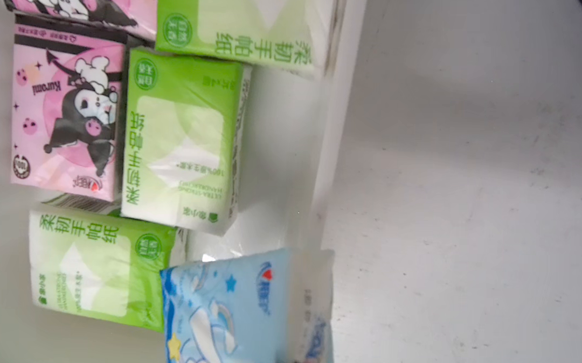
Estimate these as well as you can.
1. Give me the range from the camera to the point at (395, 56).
18 cm.
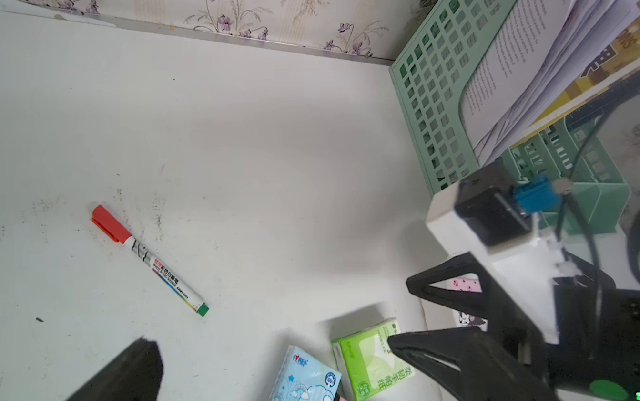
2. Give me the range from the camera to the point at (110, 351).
28 cm.
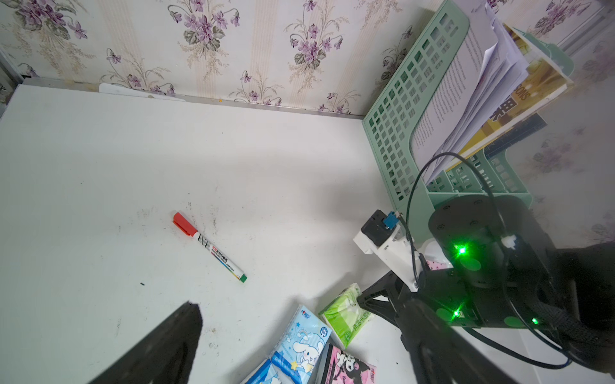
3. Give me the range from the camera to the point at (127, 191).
33 cm.
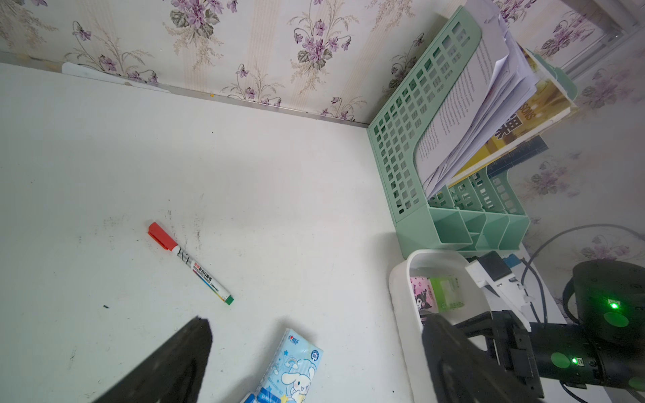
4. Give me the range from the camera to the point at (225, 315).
29 cm.
